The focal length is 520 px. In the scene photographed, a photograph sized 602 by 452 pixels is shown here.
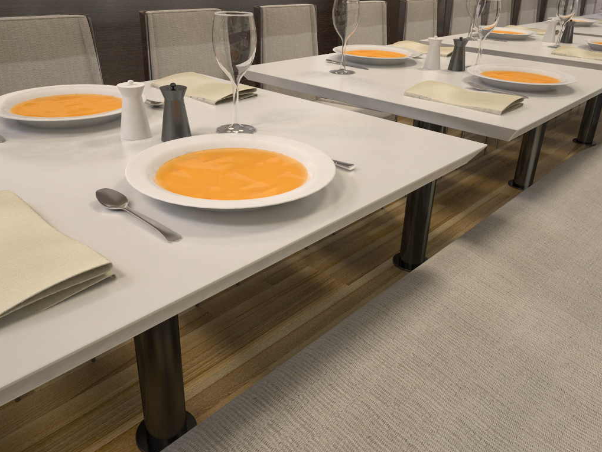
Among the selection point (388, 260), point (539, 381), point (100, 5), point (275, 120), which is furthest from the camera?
point (100, 5)

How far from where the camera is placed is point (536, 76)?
1632 millimetres

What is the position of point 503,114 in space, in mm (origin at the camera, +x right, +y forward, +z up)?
(494, 1266, 272)

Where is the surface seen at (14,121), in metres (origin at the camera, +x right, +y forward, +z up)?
(-0.60, 1.08, 0.22)

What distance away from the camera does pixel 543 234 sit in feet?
4.20

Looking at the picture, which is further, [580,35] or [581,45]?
[580,35]

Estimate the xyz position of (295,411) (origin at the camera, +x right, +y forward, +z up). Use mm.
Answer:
(-7, 746, -260)

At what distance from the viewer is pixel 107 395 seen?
1439mm

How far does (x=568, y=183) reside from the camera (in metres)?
1.55

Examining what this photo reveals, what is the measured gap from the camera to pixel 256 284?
1936 millimetres

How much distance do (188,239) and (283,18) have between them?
1.89m

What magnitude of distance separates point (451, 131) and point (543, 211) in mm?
2529

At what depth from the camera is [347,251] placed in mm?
2178

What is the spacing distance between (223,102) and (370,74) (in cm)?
60

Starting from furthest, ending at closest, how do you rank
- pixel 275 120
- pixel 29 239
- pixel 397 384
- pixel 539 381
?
pixel 275 120, pixel 539 381, pixel 397 384, pixel 29 239

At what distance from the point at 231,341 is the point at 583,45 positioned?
2.18m

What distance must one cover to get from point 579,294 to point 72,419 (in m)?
1.25

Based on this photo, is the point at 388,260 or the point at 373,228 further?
the point at 373,228

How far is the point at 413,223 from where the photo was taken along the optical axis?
1.98m

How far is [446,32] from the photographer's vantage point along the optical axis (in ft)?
11.2

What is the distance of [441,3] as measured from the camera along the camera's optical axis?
4.13 m

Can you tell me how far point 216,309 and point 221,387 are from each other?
364 mm

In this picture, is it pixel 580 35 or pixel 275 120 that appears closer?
pixel 275 120
